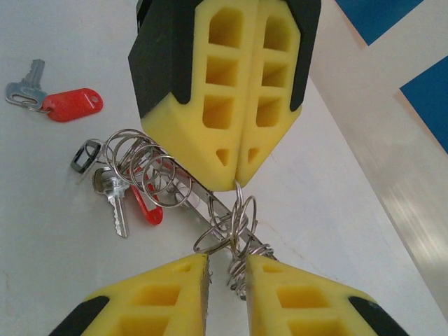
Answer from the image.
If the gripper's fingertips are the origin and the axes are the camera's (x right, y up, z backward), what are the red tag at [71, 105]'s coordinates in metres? [-0.117, 0.081, -0.115]
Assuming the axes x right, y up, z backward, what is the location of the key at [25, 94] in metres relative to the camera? [-0.141, 0.053, -0.195]
